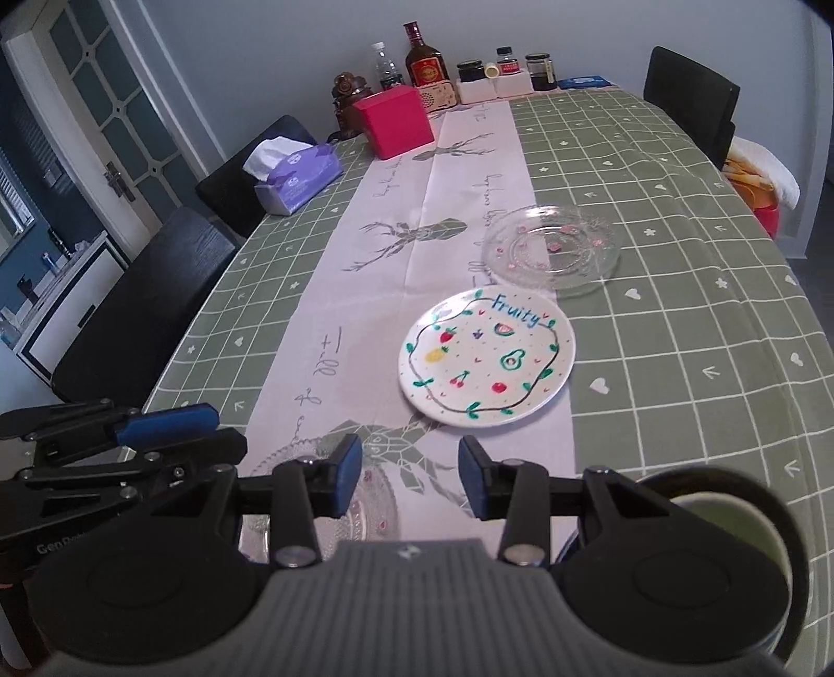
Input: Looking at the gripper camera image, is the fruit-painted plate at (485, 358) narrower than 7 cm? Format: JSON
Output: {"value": false}
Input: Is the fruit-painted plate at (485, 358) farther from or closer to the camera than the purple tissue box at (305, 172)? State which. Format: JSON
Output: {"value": "closer"}
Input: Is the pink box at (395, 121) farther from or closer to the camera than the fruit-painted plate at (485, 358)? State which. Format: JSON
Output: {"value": "farther"}
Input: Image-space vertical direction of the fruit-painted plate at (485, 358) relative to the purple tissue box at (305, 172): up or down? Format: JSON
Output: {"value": "down"}
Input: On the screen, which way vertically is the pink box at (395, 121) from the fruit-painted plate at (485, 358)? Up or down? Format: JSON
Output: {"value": "up"}
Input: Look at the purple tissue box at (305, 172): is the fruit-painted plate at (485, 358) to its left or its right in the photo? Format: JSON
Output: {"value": "right"}
